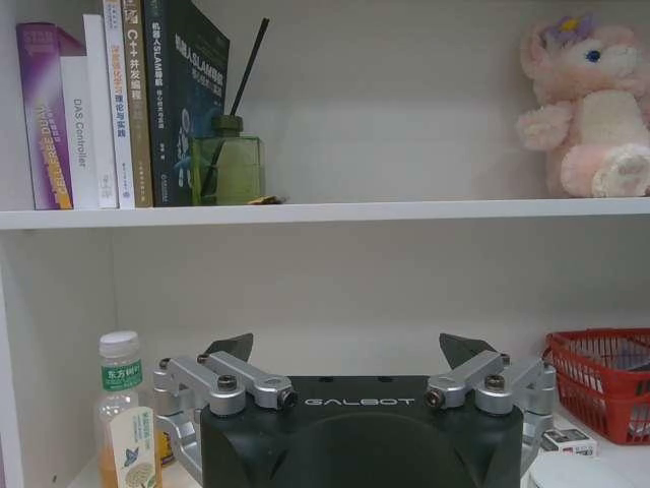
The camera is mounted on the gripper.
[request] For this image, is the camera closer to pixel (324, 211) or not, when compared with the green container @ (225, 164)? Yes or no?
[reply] Yes.
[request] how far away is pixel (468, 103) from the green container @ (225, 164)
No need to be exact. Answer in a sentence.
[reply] The distance from the green container @ (225, 164) to pixel (468, 103) is 41 centimetres.
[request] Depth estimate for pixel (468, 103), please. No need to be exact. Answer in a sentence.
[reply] Seen from the camera, pixel (468, 103) lies at a depth of 65 centimetres.
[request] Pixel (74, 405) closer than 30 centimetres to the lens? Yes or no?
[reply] No.
